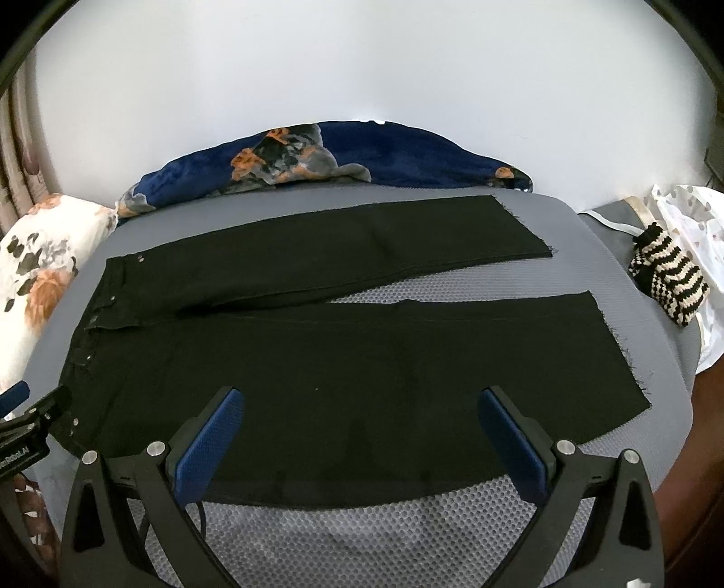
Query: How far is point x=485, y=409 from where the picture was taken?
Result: 3.9 inches
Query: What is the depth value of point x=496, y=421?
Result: 3.5 inches
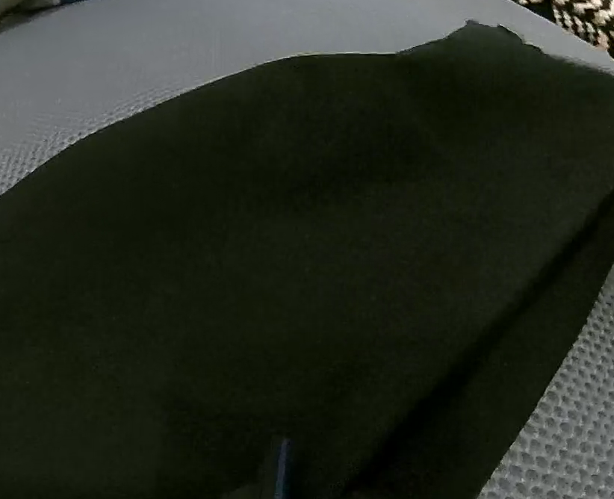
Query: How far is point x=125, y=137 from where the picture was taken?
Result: 8.0 inches
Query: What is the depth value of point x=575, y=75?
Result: 11.8 inches
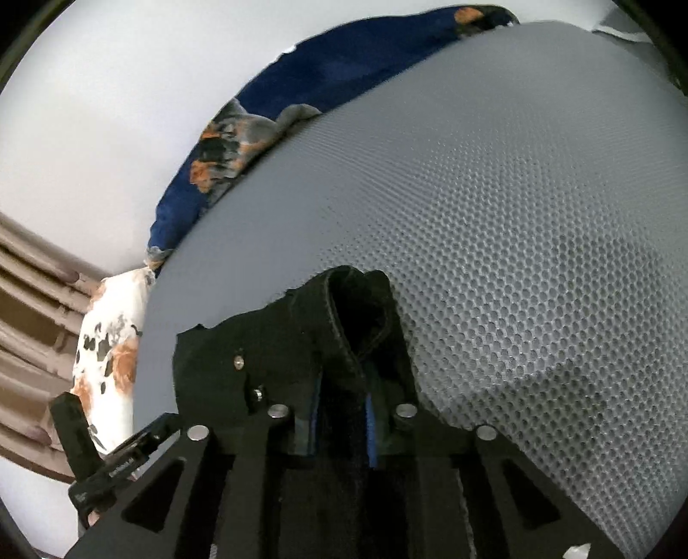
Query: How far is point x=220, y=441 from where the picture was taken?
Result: 2.6 inches
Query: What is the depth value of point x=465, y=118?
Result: 7.0 inches
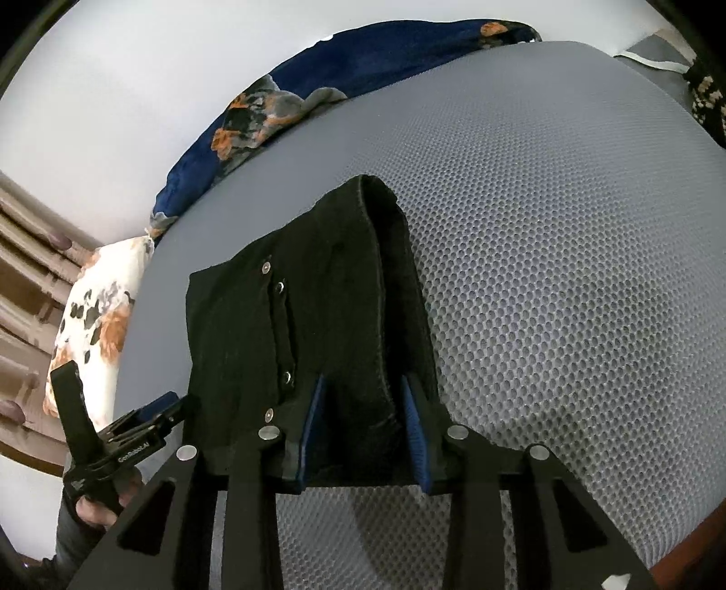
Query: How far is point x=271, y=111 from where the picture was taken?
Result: 15.3 inches
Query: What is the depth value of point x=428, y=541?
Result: 4.2 inches
